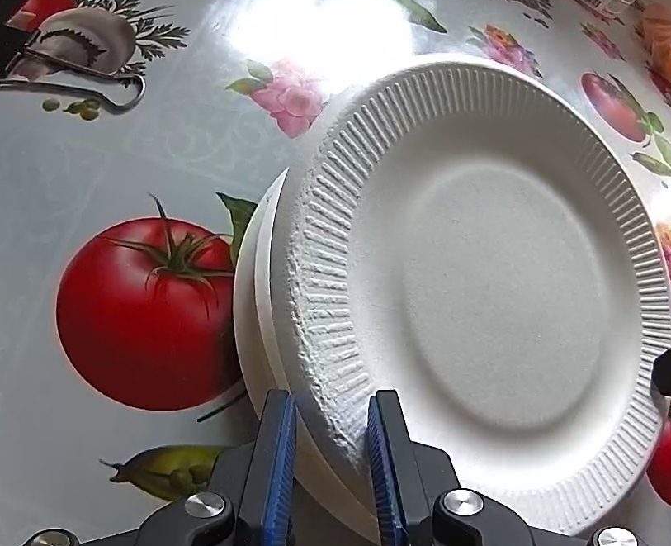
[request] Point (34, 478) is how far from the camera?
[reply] 4.7 inches
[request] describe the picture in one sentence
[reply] A black and blue two-finger gripper is at the edge of a white plate with a ridged rim, with more white plates under it, on a shiny tablecloth printed with vegetables and flowers.
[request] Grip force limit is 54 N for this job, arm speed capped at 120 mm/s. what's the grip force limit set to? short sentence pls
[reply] The grip force limit is 54 N.
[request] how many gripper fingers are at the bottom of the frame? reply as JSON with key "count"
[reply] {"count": 2}
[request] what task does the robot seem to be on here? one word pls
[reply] Grasping
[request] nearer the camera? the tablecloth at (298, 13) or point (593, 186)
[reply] point (593, 186)
